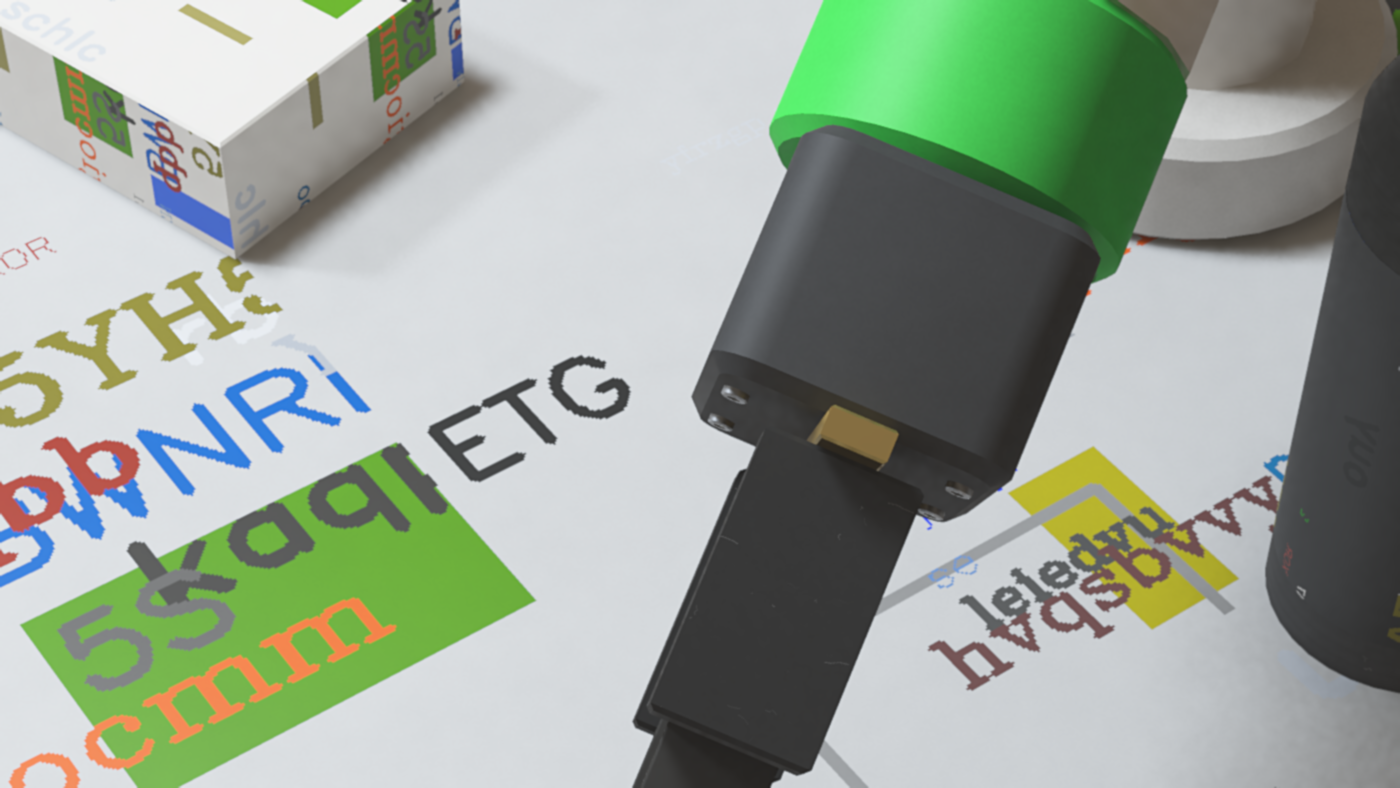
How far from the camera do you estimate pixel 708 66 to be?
86.2 cm

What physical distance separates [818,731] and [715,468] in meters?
0.249

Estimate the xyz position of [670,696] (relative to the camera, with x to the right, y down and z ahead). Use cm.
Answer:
(-0.5, 5.0, 50.7)

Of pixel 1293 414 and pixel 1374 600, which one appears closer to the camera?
pixel 1374 600

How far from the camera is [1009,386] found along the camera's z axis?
1.701 feet

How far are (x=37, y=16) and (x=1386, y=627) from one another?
385 mm

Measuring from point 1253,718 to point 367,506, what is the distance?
0.715 ft

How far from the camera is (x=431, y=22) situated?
82.9 cm

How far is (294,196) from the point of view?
81.3 cm

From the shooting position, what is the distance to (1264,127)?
79.2cm

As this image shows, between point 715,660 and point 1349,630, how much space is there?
0.785ft

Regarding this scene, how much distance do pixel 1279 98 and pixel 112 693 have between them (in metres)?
0.337

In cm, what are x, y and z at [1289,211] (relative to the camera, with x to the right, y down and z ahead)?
(15.6, -4.8, 80.8)

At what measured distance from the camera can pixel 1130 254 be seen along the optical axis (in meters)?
0.809

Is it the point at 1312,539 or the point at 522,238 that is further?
the point at 522,238

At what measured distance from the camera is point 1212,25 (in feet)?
2.582

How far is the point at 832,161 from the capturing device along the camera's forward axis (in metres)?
0.522

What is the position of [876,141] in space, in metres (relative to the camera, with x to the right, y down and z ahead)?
(0.030, -0.044, 0.525)

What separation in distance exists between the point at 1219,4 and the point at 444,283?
0.213 metres

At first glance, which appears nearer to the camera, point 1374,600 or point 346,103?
point 1374,600

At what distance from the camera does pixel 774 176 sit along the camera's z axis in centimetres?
83.0
